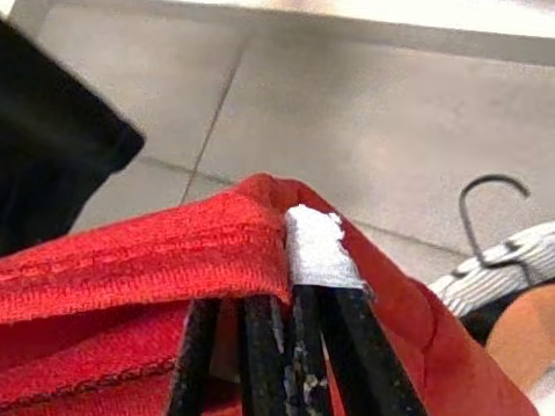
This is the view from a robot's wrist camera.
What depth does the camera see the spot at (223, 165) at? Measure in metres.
1.155 m.
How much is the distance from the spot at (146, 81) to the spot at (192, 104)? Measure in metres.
0.140 m.
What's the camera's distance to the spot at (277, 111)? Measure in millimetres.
1116 mm.
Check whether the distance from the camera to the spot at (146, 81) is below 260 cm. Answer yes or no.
Yes.
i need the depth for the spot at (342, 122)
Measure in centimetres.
104.2 cm.
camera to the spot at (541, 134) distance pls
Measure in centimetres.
87.7 cm.
